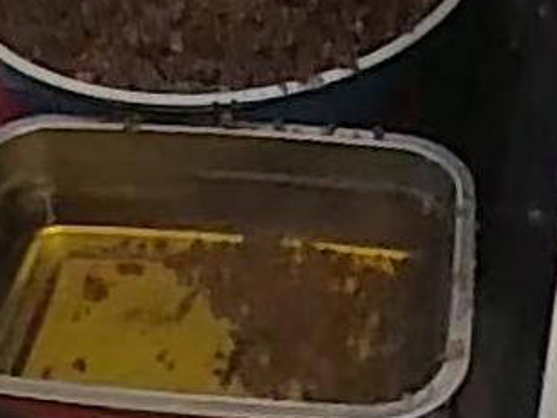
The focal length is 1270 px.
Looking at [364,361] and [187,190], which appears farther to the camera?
[187,190]

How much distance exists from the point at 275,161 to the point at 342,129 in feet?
0.109

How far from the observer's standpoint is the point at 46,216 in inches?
22.25

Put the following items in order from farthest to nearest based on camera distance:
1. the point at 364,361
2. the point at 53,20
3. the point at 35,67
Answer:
1. the point at 53,20
2. the point at 35,67
3. the point at 364,361

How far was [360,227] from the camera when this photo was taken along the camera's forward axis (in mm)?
556

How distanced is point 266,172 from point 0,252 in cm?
12.5

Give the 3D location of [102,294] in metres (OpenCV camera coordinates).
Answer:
(-0.074, 0.036, 0.541)

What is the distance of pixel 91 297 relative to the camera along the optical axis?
1.780 ft

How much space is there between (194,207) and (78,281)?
6.0 cm

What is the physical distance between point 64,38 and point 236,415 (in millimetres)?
265

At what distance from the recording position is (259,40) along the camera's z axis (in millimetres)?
641

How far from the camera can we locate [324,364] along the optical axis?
50.3 cm

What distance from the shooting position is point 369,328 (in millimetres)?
520

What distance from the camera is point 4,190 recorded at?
0.559 meters

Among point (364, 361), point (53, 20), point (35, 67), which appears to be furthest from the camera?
point (53, 20)

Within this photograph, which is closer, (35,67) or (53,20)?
(35,67)

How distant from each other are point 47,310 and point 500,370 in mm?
223

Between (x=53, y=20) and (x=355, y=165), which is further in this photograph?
(x=53, y=20)

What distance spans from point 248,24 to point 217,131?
0.419 feet

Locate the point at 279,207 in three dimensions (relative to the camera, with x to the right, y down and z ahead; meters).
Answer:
(0.000, -0.001, 0.556)

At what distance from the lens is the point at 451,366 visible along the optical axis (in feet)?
1.452

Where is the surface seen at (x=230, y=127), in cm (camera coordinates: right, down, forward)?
(-2.0, -3.4, 53.8)

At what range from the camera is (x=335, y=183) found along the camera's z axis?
1.784ft
